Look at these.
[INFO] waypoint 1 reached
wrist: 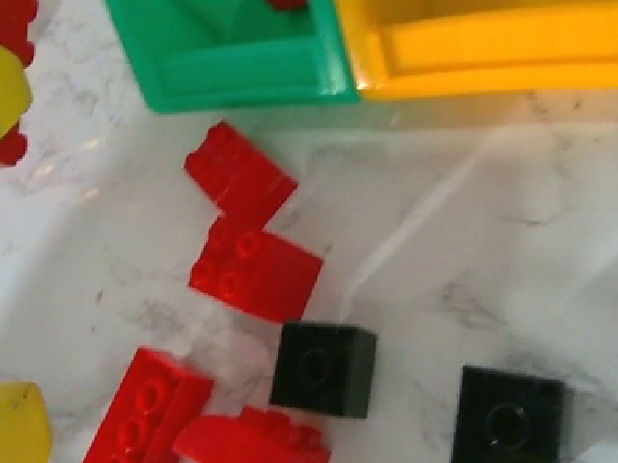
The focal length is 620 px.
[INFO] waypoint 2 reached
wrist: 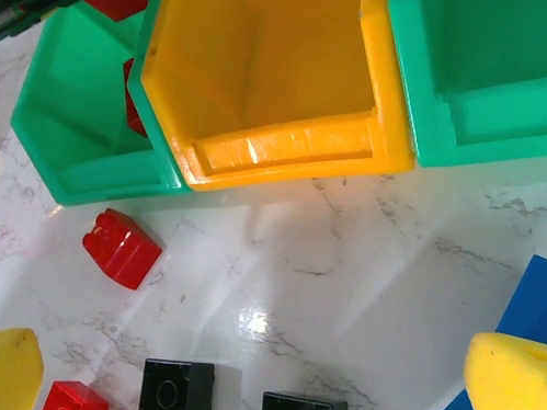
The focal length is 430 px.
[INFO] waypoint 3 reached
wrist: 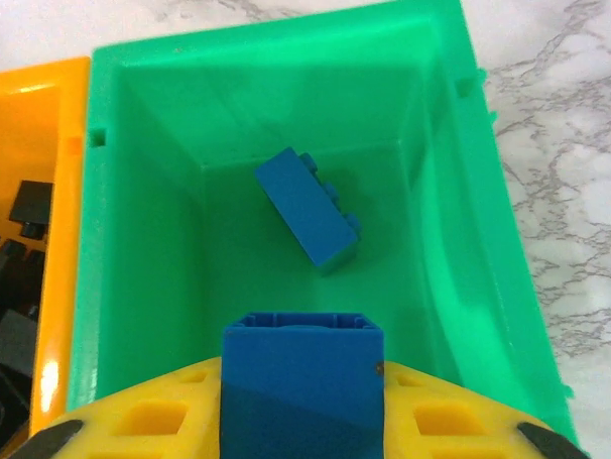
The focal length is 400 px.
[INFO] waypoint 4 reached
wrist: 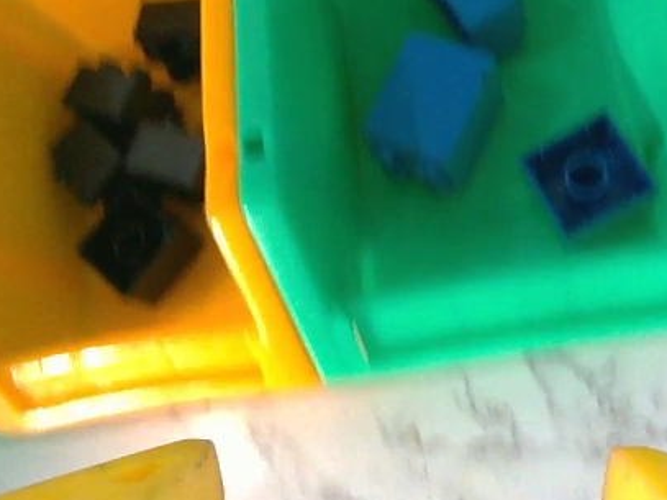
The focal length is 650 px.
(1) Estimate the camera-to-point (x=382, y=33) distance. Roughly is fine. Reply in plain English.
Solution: Roughly 26 centimeters from the viewpoint.
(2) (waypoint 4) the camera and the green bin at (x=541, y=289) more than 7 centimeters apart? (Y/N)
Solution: Y.
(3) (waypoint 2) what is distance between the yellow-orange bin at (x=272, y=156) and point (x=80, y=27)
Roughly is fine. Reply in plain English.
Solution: It comes to 20 centimeters.
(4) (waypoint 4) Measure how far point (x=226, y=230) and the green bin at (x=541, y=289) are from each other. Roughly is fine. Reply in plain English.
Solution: Just about 8 centimeters.
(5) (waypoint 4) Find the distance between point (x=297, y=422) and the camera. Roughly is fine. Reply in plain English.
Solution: The depth is 23 centimeters.
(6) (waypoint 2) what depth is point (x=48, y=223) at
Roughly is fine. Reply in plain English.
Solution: Point (x=48, y=223) sits about 35 centimeters away.
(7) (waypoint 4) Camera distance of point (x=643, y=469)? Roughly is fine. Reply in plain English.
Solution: The depth is 8 centimeters.
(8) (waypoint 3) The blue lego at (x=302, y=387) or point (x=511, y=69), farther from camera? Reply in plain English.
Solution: The more distant is point (x=511, y=69).
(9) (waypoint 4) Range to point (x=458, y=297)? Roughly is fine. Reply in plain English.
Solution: Roughly 17 centimeters.
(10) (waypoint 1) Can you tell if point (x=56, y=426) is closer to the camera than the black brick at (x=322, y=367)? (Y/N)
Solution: N.
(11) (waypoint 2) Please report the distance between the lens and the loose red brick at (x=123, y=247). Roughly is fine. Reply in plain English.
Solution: It's 27 centimeters away.
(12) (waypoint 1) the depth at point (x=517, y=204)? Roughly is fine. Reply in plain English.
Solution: Depth: 23 centimeters.
